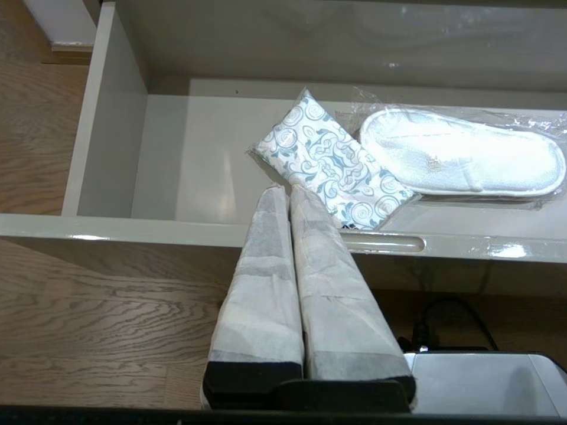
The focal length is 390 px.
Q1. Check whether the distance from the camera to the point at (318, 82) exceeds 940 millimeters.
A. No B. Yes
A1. A

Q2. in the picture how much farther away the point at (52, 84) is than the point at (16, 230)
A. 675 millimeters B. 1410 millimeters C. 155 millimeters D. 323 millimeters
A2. A

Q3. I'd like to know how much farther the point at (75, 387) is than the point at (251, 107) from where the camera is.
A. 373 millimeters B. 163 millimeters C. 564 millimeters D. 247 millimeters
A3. D

